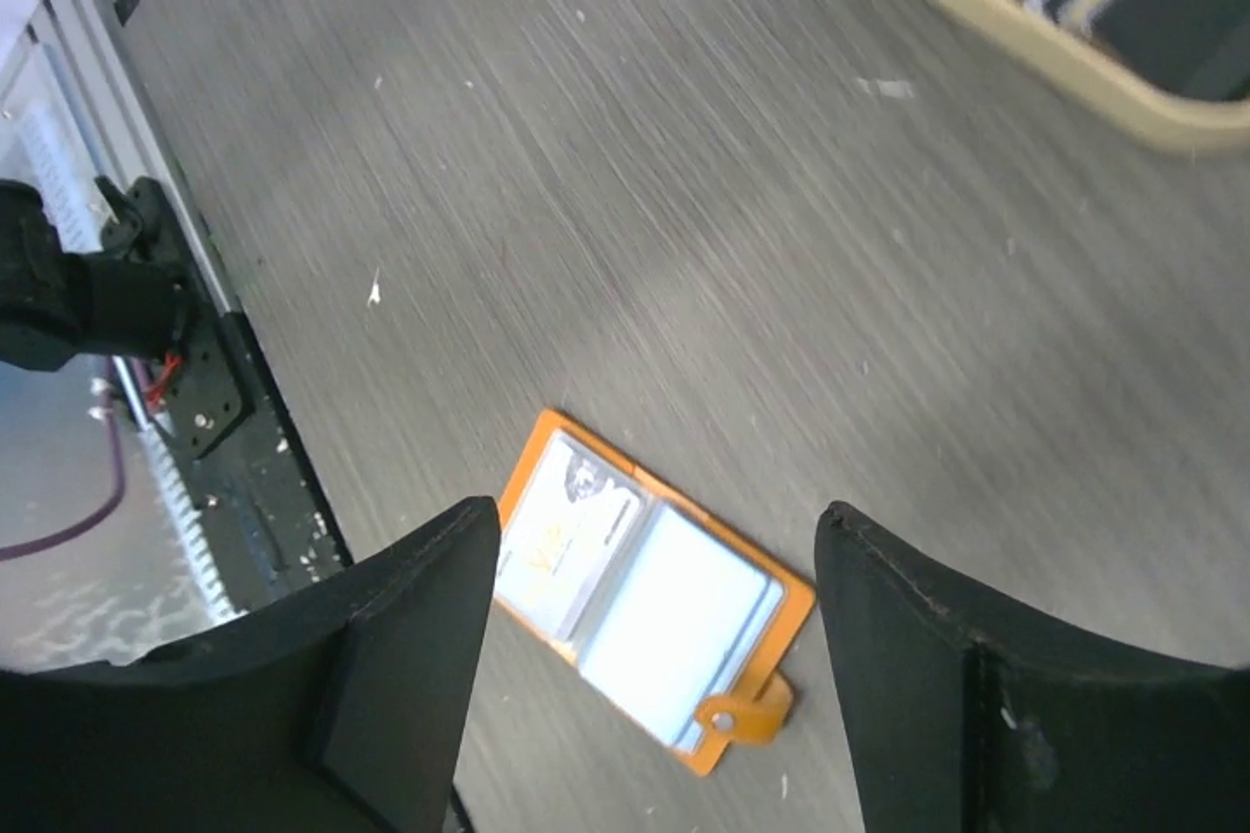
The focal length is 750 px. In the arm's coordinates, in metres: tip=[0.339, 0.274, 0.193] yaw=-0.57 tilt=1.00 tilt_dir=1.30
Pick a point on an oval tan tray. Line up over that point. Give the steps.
Oval tan tray: pixel (1183, 125)
Spot straight below the gripper: (840, 490)
Error right in the picture ≈ 0.116 m
Error up in the picture ≈ 0.114 m
Picture right, in the arm's axes = (cos(yaw), sin(yaw)) = (cos(-0.57), sin(-0.57)) = (0.842, -0.540)
Picture up, in the arm's axes = (-sin(yaw), cos(yaw)) = (0.540, 0.842)
Move = error right × picture right + error up × picture up = 0.116 × (0.842, -0.540) + 0.114 × (0.540, 0.842) = (0.159, 0.033) m
Goal = tip + move = (0.339, 0.274) + (0.159, 0.033) = (0.498, 0.307) m
Distance to move = √(0.159² + 0.033²) = 0.162 m
Lined up already (within 0.02 m)? 0.162 ≥ 0.02, so no
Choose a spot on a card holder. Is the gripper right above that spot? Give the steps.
Card holder: pixel (657, 599)
Spot straight below the gripper: (840, 490)
Error right in the picture ≈ -0.082 m
Error up in the picture ≈ -0.049 m
Picture right, in the arm's axes = (cos(yaw), sin(yaw)) = (cos(-0.57), sin(-0.57)) = (0.842, -0.540)
Picture up, in the arm's axes = (-sin(yaw), cos(yaw)) = (0.540, 0.842)
Move = error right × picture right + error up × picture up = -0.082 × (0.842, -0.540) + (-0.049) × (0.540, 0.842) = (-0.096, 0.003) m
Goal = tip + move = (0.339, 0.274) + (-0.096, 0.003) = (0.243, 0.277) m
Distance to move = √((-0.096)² + 0.003²) = 0.096 m
Lined up (within 0.02 m)? 0.096 ≥ 0.02, so no
